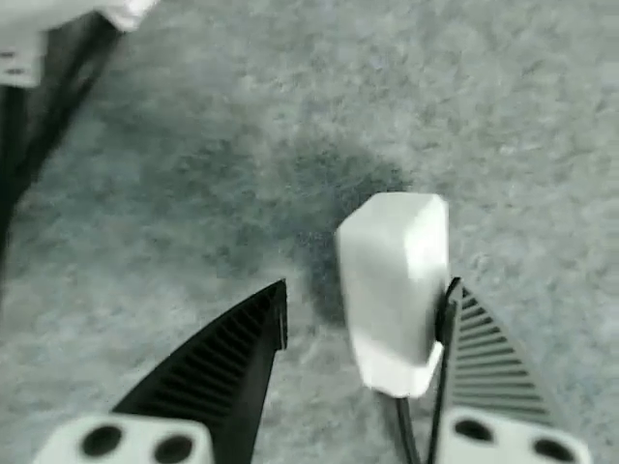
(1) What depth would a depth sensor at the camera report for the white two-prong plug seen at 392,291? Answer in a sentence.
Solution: The camera depth at the white two-prong plug seen at 392,291 is 4.3 inches.
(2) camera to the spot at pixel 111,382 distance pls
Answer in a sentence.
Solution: The spot at pixel 111,382 appears at a camera distance of 5.3 inches.
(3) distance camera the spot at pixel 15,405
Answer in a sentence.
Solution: From where the picture was taken, the spot at pixel 15,405 is about 5.3 inches away.
